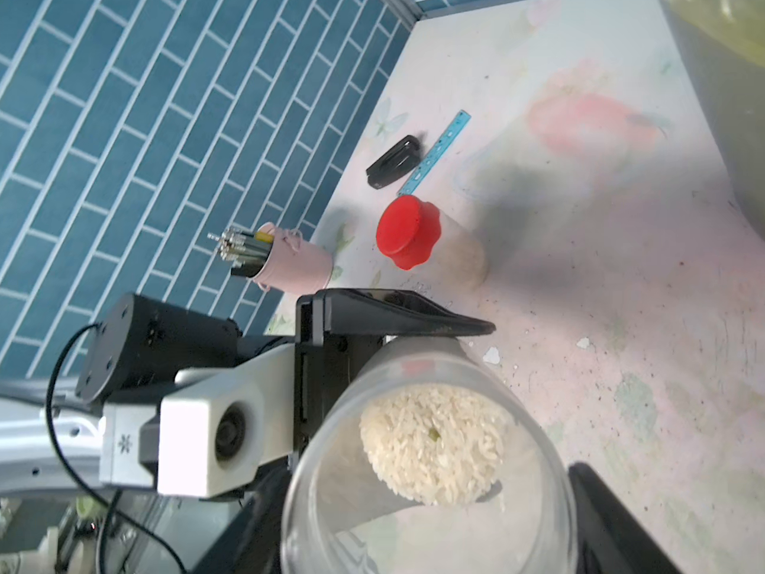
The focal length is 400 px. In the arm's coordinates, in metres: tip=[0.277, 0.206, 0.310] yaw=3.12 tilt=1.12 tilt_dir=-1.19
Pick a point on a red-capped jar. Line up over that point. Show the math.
Red-capped jar: at (428, 246)
Spot straight below the gripper: (676, 497)
Gap right in the image ~ -0.148 m
Gap up in the image ~ 0.207 m
Image right, in the arm's axes = (cos(yaw), sin(yaw)) = (cos(3.12), sin(3.12)) = (-1.000, 0.022)
Image up, in the arm's axes = (-sin(yaw), cos(yaw)) = (-0.022, -1.000)
Move = gap right * image right + gap up * image up = -0.148 * (-1.000, 0.022) + 0.207 * (-0.022, -1.000) = (0.143, -0.210) m
Target = tip + move = (0.277, 0.206) + (0.143, -0.210) = (0.420, -0.004) m
Distance to move = sqrt(0.143**2 + (-0.210)**2) = 0.254 m
Lined up before the move (within 0.02 m)? 0.254 >= 0.02, so no
